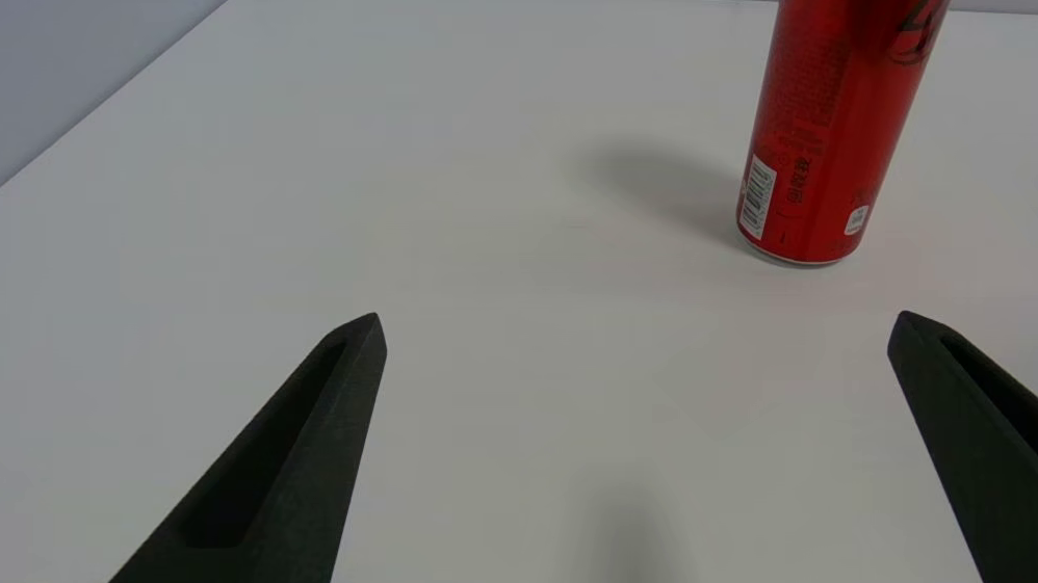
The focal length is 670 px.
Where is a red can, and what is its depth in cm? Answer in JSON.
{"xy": [841, 115], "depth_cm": 24.2}
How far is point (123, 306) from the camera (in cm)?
25.8
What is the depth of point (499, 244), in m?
0.297
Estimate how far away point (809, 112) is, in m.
0.246
